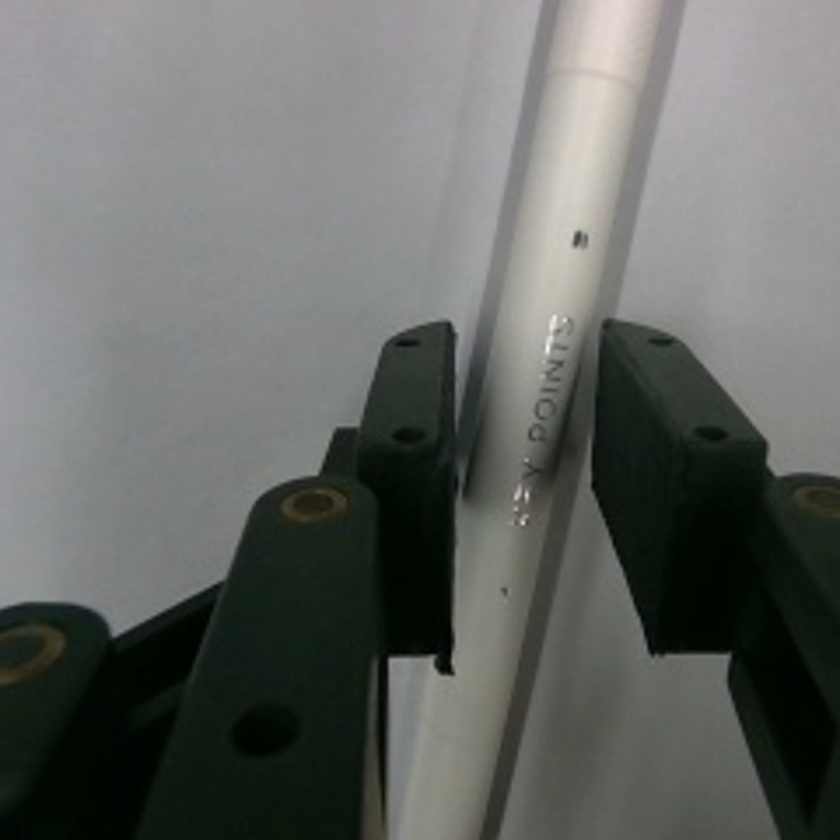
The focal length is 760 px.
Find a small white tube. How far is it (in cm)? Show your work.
Location: (603, 50)
Opposite edges: (479, 408), (561, 426)
Apparent size = √((561 - 479)² + (426 - 408)²) = 84 px
Real size ≈ 1.1 cm
Depth = focal length × real size / apparent size = 760 × 1.1 / 84 = 10.0 cm
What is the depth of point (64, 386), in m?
0.12
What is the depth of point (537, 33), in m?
0.10
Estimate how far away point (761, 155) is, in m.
0.10
